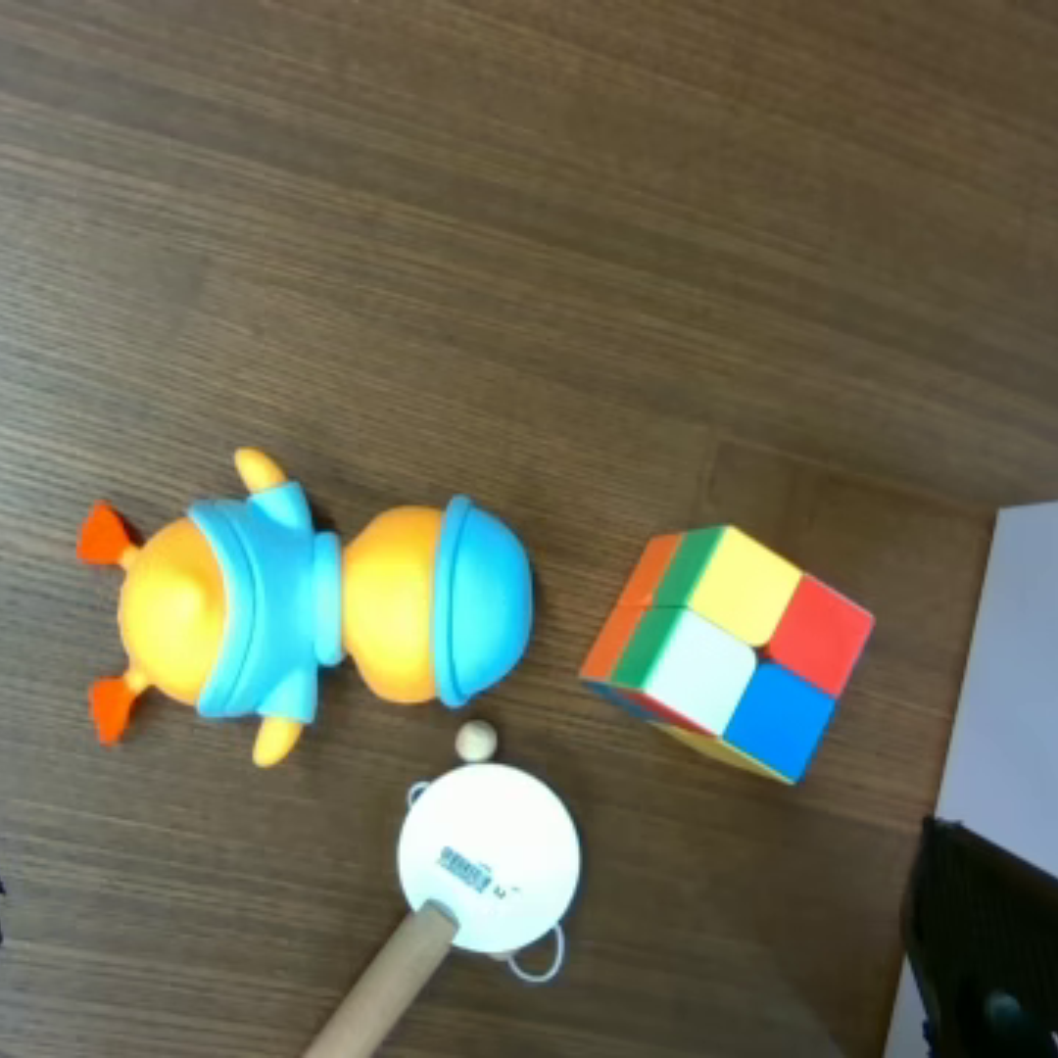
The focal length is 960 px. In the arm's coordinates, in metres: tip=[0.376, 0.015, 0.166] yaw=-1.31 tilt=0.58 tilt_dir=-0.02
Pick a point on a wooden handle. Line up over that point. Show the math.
Wooden handle: pixel (415, 950)
Going straight down, the gripper lands at: (331, 711)
Offset right in the image ~ 0.024 m
Offset up in the image ~ -0.062 m
Image right, in the arm's axes = (cos(yaw), sin(yaw)) = (cos(-1.31), sin(-1.31)) = (0.258, -0.966)
Image up, in the arm's axes = (-sin(yaw), cos(yaw)) = (0.966, 0.258)
Move = offset right * image right + offset up * image up = 0.024 * (0.258, -0.966) + (-0.062) * (0.966, 0.258) = (-0.054, -0.039) m
Goal = tip + move = (0.376, 0.015) + (-0.054, -0.039) = (0.322, -0.024) m
Distance to move = sqrt((-0.054)**2 + (-0.039)**2) = 0.067 m
Lined up already (within 0.02 m)? 0.067 >= 0.02, so no
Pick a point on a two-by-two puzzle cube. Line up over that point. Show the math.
Two-by-two puzzle cube: pixel (730, 645)
Going straight down, the gripper lands at: (331, 711)
Offset right in the image ~ 0.098 m
Offset up in the image ~ 0.021 m
Image right, in the arm's axes = (cos(yaw), sin(yaw)) = (cos(-1.31), sin(-1.31)) = (0.258, -0.966)
Image up, in the arm's axes = (-sin(yaw), cos(yaw)) = (0.966, 0.258)
Move = offset right * image right + offset up * image up = 0.098 * (0.258, -0.966) + 0.021 * (0.966, 0.258) = (0.046, -0.089) m
Goal = tip + move = (0.376, 0.015) + (0.046, -0.089) = (0.422, -0.074) m
Distance to move = sqrt(0.046**2 + (-0.089)**2) = 0.100 m
Lined up already (within 0.02 m)? 0.100 >= 0.02, so no
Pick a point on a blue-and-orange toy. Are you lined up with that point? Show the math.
Blue-and-orange toy: pixel (254, 601)
Going straight down, the gripper lands at: (331, 711)
Offset right in the image ~ -0.021 m
Offset up in the image ~ 0.029 m
Image right, in the arm's axes = (cos(yaw), sin(yaw)) = (cos(-1.31), sin(-1.31)) = (0.258, -0.966)
Image up, in the arm's axes = (-sin(yaw), cos(yaw)) = (0.966, 0.258)
Move = offset right * image right + offset up * image up = -0.021 * (0.258, -0.966) + 0.029 * (0.966, 0.258) = (0.023, 0.028) m
Goal = tip + move = (0.376, 0.015) + (0.023, 0.028) = (0.399, 0.043) m
Distance to move = sqrt(0.023**2 + 0.028**2) = 0.036 m
Lined up (within 0.02 m)? 0.036 >= 0.02, so no
